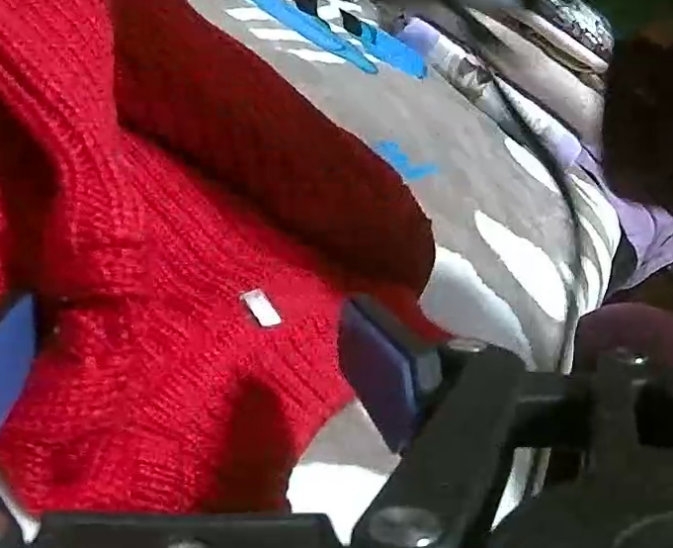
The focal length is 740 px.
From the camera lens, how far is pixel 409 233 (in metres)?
0.266

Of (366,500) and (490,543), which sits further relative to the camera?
(366,500)

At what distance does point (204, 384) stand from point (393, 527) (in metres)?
0.109

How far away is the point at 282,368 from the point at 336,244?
0.222ft

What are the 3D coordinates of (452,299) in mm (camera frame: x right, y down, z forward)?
(53, 12, 332)

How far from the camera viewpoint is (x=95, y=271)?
147 millimetres

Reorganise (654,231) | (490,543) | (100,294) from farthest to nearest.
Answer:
(654,231) > (100,294) > (490,543)

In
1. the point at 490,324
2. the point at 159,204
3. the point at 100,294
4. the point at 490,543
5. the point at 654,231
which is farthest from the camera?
the point at 654,231

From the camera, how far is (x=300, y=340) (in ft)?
0.666

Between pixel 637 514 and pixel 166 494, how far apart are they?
103 millimetres

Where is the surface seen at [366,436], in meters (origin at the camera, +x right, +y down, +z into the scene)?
(0.010, 0.050, 0.224)

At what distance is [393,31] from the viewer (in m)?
0.686

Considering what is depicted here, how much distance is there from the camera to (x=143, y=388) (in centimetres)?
15.4

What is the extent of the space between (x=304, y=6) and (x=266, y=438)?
0.470 metres

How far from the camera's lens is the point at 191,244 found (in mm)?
197

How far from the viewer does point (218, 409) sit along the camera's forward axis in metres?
0.169

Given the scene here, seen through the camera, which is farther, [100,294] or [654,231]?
[654,231]

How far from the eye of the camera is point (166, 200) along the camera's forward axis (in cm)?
20.4

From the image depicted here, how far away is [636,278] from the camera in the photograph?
34.80 inches

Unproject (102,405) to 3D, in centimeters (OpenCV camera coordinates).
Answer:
(-4.6, 2.7, 14.2)

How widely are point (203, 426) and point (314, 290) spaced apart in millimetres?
74
